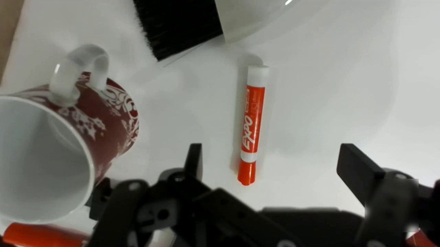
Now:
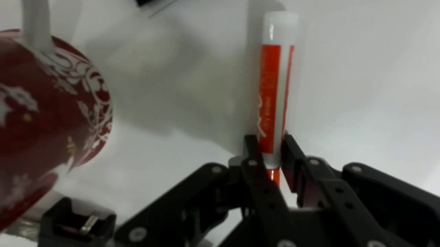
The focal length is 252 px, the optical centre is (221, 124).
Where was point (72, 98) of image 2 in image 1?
[119, 118]
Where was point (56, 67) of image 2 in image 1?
[109, 100]
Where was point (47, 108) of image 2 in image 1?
[109, 127]
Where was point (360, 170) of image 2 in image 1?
on the gripper
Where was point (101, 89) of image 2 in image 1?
[132, 109]
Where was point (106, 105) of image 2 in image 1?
[135, 119]
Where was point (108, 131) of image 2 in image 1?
[136, 135]
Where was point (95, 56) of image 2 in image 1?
[129, 88]
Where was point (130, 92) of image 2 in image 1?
[150, 110]
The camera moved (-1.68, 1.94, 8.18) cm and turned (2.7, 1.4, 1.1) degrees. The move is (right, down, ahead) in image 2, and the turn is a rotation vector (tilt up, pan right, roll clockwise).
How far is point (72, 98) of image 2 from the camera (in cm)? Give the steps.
Match in image 1: (119, 118)
Lens distortion: small
Corrected for the turn = (119, 118) rotated by (-2.7, -1.4, -1.1) degrees = (112, 132)
Shift in x = 112 - 72 = 40 px
Pixels from centre = 112 - 221 = -109 px
Depth = (focal length * move right - pixels from centre * move ahead) / shift = (252 * (-1.68) - (-109) * 8.18) / 40 = (-423.36 - (-891.62)) / 40 = 468.26 / 40 = 11.7 cm
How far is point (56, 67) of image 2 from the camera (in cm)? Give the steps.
Match in image 1: (109, 100)
Lens distortion: small
Corrected for the turn = (109, 100) rotated by (-2.7, -1.4, -1.1) degrees = (102, 114)
Shift in y = 114 - 67 = 47 px
Pixels from centre = 114 - 124 = -10 px
Depth = (focal length * move down - pixels from centre * move ahead) / shift = (252 * 1.94 - (-10) * 8.18) / 47 = (488.88 - (-81.8)) / 47 = 570.68 / 47 = 12.1 cm
